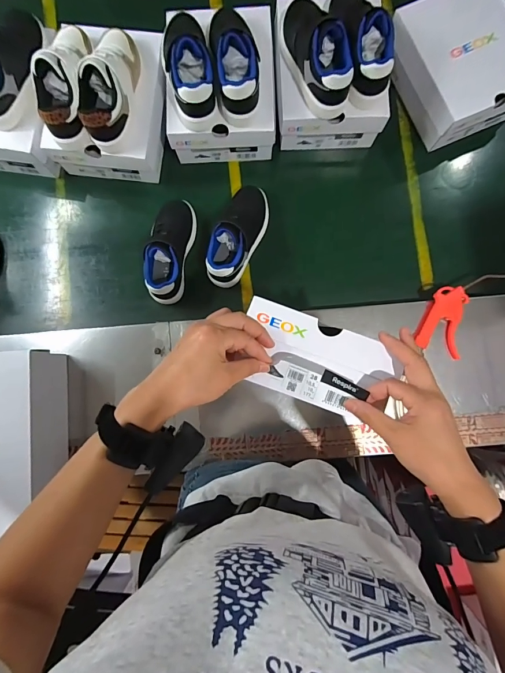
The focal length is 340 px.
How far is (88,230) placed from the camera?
67.2 cm

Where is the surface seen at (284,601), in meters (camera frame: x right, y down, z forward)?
(0.016, 0.129, 0.167)

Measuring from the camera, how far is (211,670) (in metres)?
0.145

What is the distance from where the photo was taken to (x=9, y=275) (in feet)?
2.177

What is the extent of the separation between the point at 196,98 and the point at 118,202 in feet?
0.887

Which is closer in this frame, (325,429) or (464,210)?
(325,429)

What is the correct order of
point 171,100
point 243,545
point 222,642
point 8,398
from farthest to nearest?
point 171,100
point 8,398
point 243,545
point 222,642

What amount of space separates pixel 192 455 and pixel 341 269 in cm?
47.8

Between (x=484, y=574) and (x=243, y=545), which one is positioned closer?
(x=243, y=545)

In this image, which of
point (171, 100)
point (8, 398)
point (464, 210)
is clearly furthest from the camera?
point (464, 210)

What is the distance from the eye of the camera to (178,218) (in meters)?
0.625

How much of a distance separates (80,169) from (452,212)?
29.08 inches

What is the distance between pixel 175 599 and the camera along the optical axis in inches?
6.65

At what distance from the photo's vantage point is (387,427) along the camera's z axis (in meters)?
0.337

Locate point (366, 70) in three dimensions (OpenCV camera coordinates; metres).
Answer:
(0.175, -0.410, 0.526)

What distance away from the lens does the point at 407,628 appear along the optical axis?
166mm

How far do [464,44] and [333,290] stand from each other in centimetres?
47.1

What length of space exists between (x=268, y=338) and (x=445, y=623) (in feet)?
0.867

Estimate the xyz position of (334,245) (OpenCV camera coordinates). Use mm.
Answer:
(165, -185, 690)

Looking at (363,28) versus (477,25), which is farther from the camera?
(477,25)

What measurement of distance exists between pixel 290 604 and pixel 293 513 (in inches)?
6.58

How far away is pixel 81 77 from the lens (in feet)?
1.680

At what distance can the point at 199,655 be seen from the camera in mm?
148
